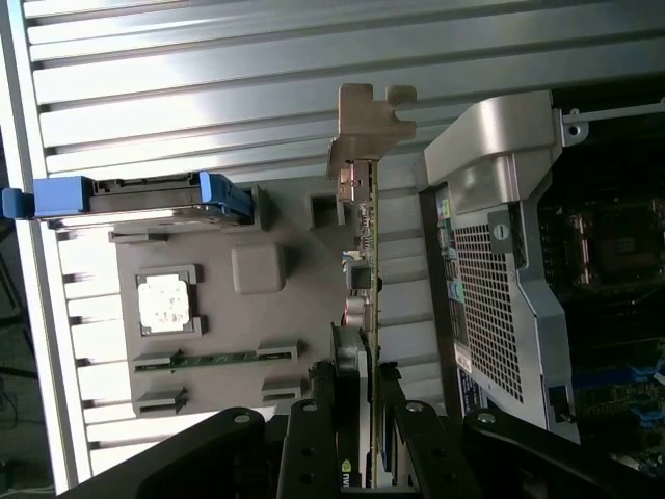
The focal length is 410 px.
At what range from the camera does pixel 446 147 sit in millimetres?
274

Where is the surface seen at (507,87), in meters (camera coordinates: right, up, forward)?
(0.166, 0.157, 0.383)

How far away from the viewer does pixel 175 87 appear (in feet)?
1.245

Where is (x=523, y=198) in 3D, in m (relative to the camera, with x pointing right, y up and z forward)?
(0.103, 0.030, 0.218)

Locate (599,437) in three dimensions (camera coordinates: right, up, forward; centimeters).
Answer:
(24.5, -16.7, 37.0)

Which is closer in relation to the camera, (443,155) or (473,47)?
(443,155)

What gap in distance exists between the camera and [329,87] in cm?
38.0

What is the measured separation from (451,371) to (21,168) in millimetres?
441

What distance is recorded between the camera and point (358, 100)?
0.134 m

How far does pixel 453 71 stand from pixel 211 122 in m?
0.232

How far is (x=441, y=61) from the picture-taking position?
1.253 feet

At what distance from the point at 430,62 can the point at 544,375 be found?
0.296 meters

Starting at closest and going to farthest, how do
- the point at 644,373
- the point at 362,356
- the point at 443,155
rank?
the point at 362,356 < the point at 443,155 < the point at 644,373

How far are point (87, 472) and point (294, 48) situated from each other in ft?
1.469

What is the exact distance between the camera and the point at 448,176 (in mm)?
285

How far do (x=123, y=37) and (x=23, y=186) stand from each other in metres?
0.167

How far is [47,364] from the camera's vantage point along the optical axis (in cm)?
38.2

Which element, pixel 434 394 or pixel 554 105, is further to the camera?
pixel 434 394

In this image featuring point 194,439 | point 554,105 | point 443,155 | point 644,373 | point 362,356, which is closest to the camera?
point 194,439

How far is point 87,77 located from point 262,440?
41.1 cm

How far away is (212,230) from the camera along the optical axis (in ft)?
1.228

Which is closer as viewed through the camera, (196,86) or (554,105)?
(554,105)

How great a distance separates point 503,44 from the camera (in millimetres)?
383
